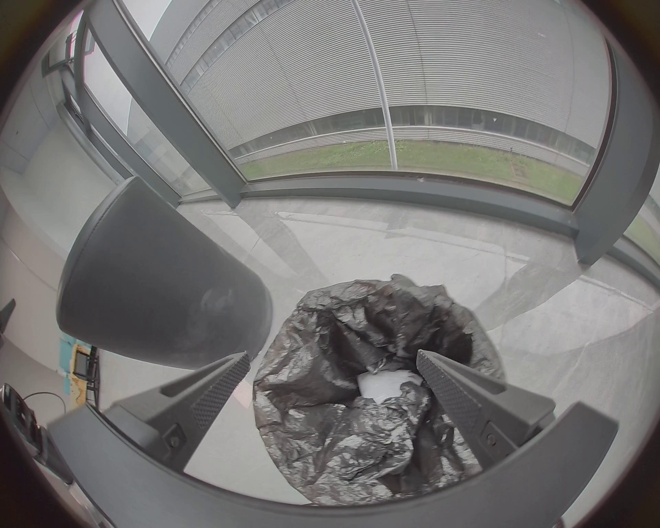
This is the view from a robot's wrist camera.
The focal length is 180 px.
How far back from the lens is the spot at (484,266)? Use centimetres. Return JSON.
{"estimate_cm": 34.1}
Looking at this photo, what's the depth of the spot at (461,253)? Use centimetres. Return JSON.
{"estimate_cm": 37.7}
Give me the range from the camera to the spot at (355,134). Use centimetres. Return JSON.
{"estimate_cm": 47.1}
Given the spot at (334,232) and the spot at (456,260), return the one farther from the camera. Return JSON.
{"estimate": "spot at (334,232)"}
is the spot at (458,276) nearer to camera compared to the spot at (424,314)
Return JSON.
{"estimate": false}
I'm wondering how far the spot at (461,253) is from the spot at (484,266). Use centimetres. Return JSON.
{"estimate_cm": 6.5}
